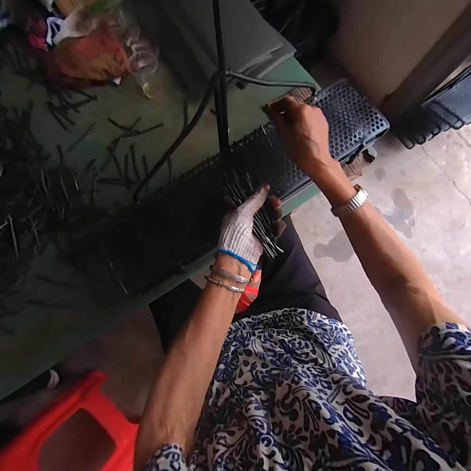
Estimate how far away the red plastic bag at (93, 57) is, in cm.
53.8
